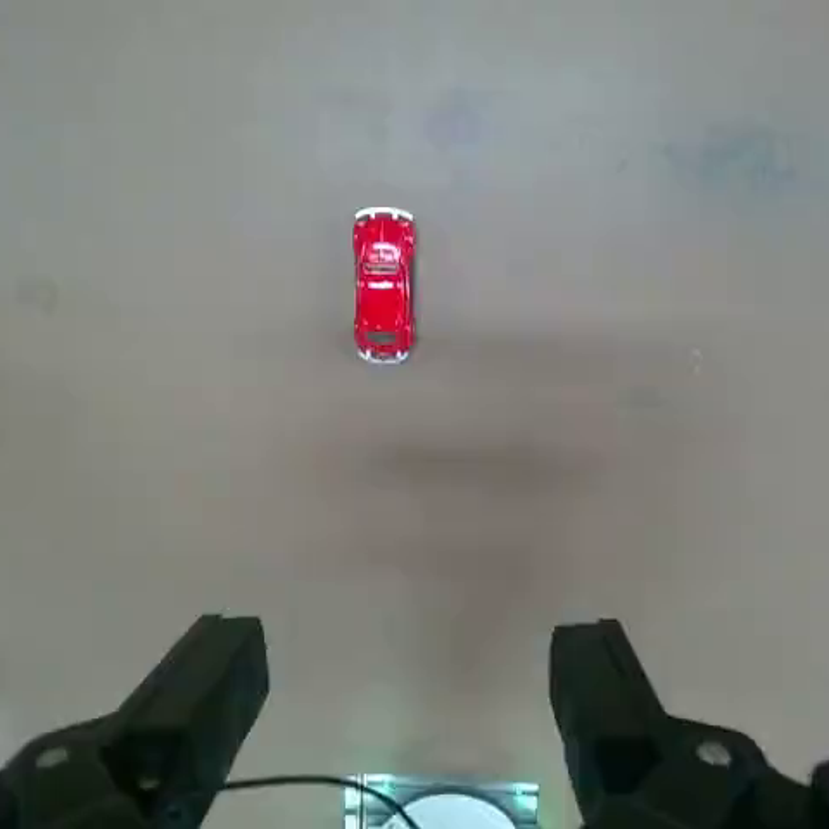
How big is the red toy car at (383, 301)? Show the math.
Real size ≈ 11.7 cm
Endpoints: (383, 208), (383, 363)
Size in pixels = 363 - 208 = 155 px
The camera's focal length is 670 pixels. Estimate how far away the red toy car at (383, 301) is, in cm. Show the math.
Depth = focal length × real size / size in pixels = 670 × 11.7 / 155 = 50.6 cm
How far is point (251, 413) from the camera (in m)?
0.556
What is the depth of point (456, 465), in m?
0.567
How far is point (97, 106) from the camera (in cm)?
48.6
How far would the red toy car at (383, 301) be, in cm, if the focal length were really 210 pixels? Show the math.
Depth = focal length × real size / size in pixels = 210 × 11.7 / 155 = 15.9 cm
